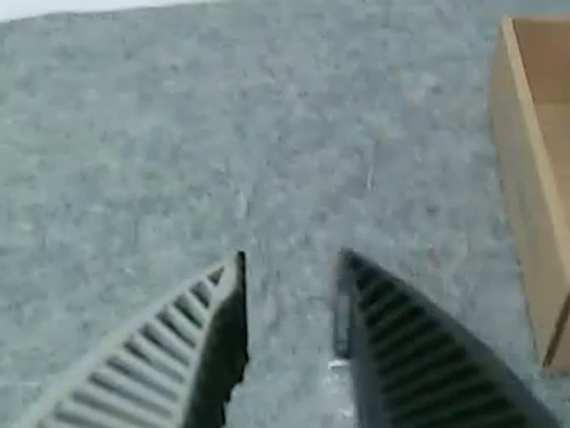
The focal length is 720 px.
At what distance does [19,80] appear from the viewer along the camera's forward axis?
42.3cm

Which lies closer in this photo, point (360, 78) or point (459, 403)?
point (459, 403)

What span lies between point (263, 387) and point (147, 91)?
0.201 meters

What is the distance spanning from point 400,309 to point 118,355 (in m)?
0.041

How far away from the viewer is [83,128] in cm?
38.5

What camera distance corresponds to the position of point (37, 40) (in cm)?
44.4

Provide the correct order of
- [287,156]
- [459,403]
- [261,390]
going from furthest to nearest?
[287,156], [261,390], [459,403]

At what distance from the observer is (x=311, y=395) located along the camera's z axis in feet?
0.849

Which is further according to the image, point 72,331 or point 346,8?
point 346,8

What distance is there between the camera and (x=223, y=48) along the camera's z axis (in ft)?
1.367

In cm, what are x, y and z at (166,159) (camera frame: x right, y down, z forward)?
(-6.0, -2.7, 36.5)

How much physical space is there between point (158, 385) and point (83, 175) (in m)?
0.282

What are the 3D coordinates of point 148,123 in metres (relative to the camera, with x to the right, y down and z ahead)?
(-0.072, -0.048, 0.384)

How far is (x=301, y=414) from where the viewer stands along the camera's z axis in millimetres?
255

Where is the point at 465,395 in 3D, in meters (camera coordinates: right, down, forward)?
(0.022, 0.022, 0.088)

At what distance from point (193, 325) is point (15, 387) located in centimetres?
21.1

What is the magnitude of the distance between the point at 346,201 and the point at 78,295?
0.412ft

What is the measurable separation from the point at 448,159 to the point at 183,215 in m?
0.131

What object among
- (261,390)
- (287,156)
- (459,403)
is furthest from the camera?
(287,156)

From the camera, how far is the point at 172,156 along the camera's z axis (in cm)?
36.6

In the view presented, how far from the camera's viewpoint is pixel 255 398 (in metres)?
0.261

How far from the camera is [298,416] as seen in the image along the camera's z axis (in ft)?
0.836

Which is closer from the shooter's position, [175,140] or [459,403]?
[459,403]
